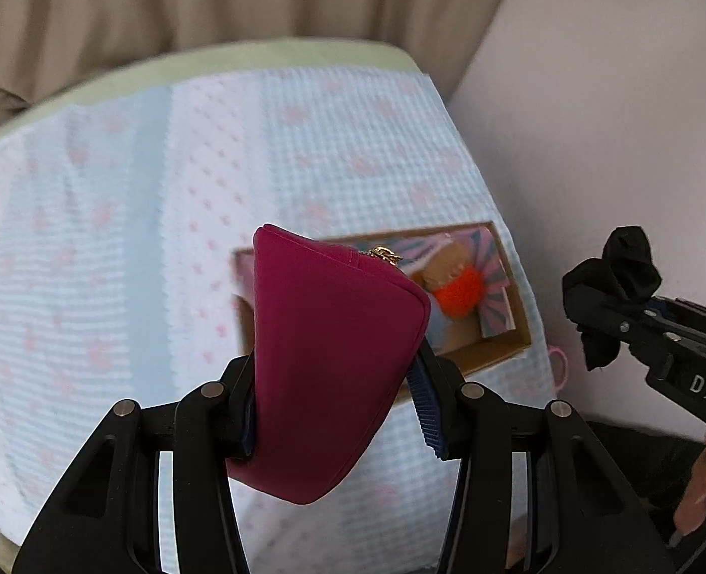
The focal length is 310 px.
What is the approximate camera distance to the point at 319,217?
420 millimetres

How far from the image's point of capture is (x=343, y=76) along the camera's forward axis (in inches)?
20.09

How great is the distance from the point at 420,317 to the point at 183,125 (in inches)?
20.87

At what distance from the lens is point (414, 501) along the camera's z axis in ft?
1.087

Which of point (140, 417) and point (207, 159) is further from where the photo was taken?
point (207, 159)

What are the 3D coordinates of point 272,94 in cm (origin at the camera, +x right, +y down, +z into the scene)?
(-14.4, -34.5, 46.8)

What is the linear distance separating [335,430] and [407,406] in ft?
1.061

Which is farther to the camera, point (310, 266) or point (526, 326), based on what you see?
point (526, 326)

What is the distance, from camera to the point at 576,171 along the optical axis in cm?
45.6

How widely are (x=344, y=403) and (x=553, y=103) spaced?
679 mm

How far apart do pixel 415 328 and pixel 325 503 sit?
349mm

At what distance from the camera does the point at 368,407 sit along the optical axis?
81 millimetres

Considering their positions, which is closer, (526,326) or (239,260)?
(239,260)

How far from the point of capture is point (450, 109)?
76.8 centimetres

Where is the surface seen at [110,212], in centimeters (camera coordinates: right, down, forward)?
(-37.1, -10.5, 35.8)

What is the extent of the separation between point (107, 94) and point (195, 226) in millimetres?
441

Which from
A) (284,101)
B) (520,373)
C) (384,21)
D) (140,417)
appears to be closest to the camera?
(140,417)

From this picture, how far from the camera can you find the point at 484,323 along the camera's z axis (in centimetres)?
39.7

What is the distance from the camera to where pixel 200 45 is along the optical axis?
1.629 ft

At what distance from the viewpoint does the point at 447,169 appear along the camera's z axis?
1.613 ft

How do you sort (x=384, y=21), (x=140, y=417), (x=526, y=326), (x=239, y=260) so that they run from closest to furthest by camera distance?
(x=140, y=417), (x=239, y=260), (x=526, y=326), (x=384, y=21)

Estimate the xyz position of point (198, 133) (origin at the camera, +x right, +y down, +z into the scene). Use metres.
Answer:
(-0.256, -0.249, 0.420)

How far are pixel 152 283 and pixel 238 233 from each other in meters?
0.141
